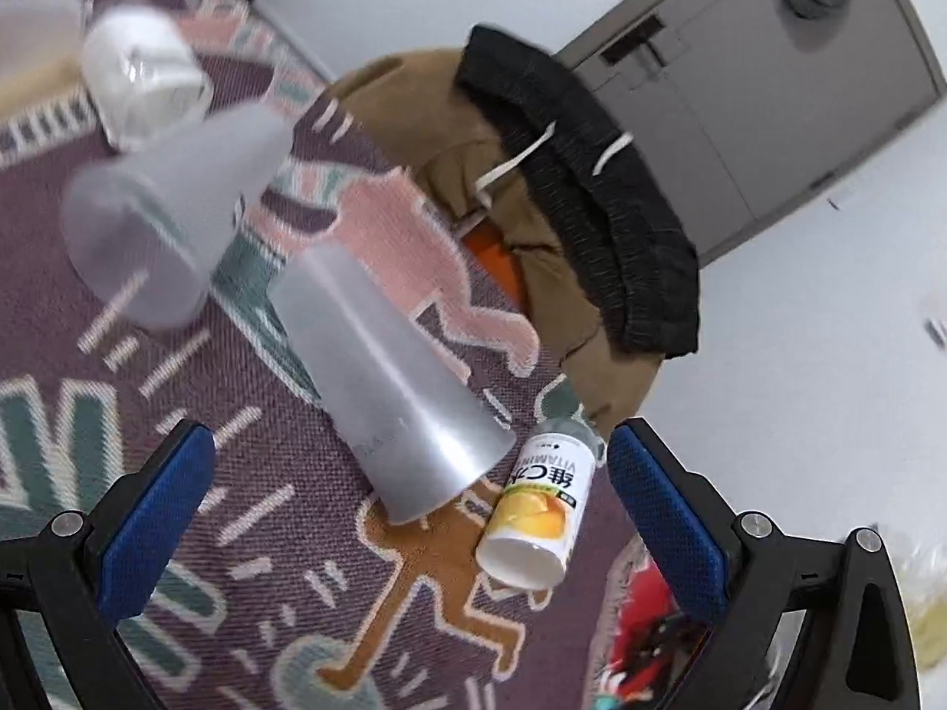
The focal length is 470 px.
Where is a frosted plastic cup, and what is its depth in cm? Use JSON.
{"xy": [416, 430], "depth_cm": 22.1}
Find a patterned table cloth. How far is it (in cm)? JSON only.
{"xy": [284, 655], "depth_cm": 17.5}
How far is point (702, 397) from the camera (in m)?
1.01
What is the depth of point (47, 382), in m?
0.17
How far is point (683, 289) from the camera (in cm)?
49.2
